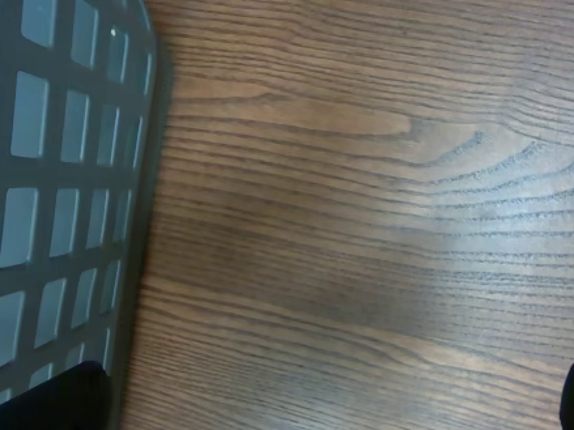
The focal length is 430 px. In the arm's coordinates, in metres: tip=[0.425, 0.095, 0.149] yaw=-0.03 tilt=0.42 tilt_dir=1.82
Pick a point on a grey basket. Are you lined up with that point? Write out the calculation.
Grey basket: at (34, 76)
Spot straight below the gripper: (361, 280)
Error right in the picture ≈ -0.102 m
Error up in the picture ≈ 0.082 m
Picture right, in the arm's axes = (cos(yaw), sin(yaw)) = (cos(-0.03), sin(-0.03)) = (1.000, -0.030)
Picture up, in the arm's axes = (-sin(yaw), cos(yaw)) = (0.030, 1.000)
Move = error right * picture right + error up * picture up = -0.102 * (1.000, -0.030) + 0.082 * (0.030, 1.000) = (-0.100, 0.085) m
Goal = tip + move = (0.425, 0.095) + (-0.100, 0.085) = (0.325, 0.180) m
Length of the move = sqrt((-0.100)^2 + 0.085^2) = 0.131 m
Lined up (within 0.02 m)? 0.131 >= 0.02, so no
